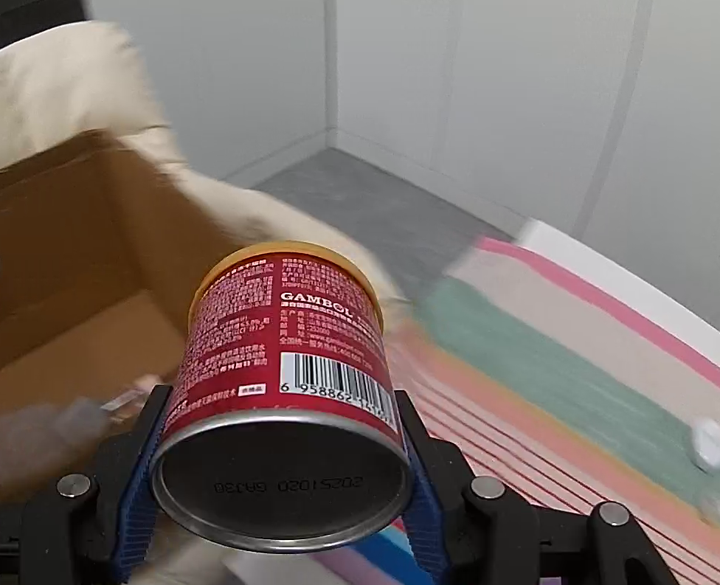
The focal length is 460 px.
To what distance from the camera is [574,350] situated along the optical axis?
1.437 ft

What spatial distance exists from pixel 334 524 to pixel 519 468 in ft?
1.00

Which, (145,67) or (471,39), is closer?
(145,67)

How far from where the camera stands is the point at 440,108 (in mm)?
1208

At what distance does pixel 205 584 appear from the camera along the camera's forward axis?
316mm

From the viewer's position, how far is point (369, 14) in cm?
115.2

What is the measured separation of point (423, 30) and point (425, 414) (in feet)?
3.53

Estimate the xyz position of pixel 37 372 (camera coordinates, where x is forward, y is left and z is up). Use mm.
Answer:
(397, 343, -91)

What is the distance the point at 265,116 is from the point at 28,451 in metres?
1.17

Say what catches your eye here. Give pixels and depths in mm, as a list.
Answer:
- red can [288,378]: 80 mm
- box [96,229]: 408 mm
- striped cloth [604,391]: 406 mm

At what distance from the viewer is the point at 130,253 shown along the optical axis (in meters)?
0.45

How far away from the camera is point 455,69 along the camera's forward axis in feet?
3.62

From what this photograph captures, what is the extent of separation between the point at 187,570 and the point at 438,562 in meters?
0.34

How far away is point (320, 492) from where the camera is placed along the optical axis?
0.296 feet

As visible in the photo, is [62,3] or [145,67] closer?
[62,3]

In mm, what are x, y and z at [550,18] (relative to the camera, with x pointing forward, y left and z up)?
(848, -472, 612)

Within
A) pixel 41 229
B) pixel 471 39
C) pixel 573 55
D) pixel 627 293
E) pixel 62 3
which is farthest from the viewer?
pixel 471 39

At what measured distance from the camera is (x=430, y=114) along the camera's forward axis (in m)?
1.24
